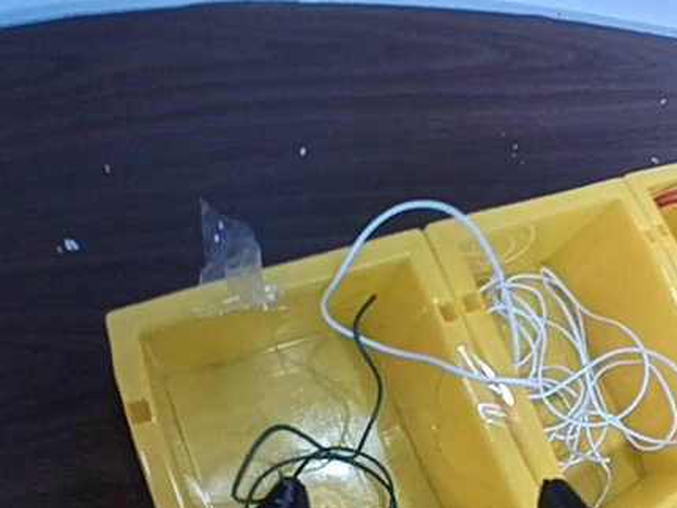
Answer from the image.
The distance from the surface at column 215, row 180 to the surface at column 314, row 193 is 0.055 meters.
Of the surface at column 106, row 332 and the surface at column 141, row 144, the more remote from the camera is the surface at column 141, row 144.
The surface at column 314, row 193 has a depth from the camera of 0.292 meters.
The surface at column 43, row 494 lies at roughly 0.200 meters from the camera.
